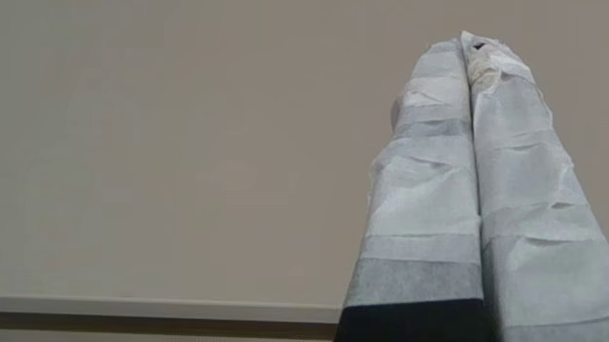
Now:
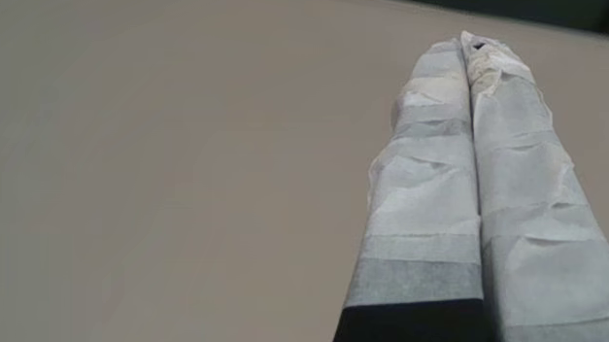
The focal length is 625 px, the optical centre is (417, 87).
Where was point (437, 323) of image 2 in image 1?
on the gripper
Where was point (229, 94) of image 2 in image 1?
out of view
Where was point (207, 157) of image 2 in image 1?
[134, 56]
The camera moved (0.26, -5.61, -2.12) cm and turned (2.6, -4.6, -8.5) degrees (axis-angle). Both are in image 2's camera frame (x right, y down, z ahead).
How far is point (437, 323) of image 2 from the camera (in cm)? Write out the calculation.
In image 1: it moves with the camera, so can't triangulate
Depth by eye ≈ 7.3 cm
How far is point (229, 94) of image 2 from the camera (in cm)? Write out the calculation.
In image 1: out of view, so can't triangulate
Depth by eye ≈ 35.4 cm
